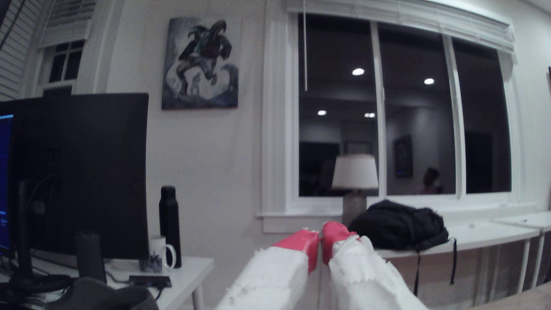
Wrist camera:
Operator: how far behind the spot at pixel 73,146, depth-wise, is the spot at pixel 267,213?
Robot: 2.6 ft
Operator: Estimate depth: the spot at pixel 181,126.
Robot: 4.6 ft
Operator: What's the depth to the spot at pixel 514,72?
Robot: 5.0 ft
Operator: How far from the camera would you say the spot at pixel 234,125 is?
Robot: 4.6 ft
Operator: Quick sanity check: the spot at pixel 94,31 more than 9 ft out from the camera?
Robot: no
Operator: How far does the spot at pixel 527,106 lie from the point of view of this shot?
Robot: 5.0 ft
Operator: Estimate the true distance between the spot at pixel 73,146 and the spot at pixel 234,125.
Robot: 2.8 ft
